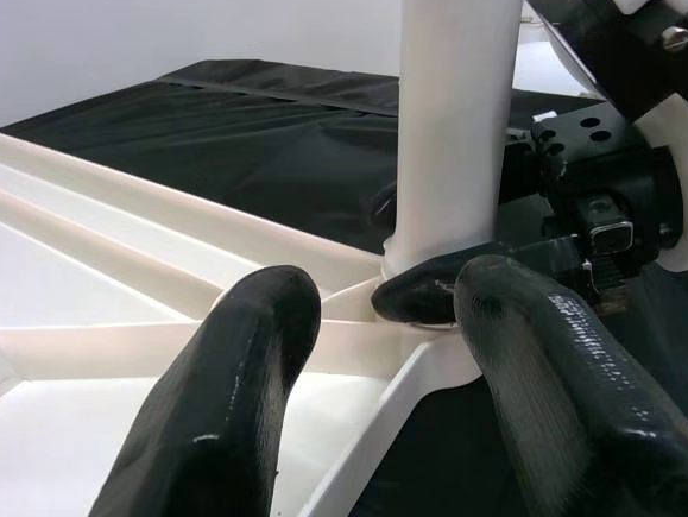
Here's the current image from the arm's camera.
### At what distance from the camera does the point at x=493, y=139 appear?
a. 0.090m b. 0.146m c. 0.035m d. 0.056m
b

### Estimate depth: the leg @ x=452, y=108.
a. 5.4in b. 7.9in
a

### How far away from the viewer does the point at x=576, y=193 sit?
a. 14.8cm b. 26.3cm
a

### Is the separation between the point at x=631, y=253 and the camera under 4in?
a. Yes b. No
b

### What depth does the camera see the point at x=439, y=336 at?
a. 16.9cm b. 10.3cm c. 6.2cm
a

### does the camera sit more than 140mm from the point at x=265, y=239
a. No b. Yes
b

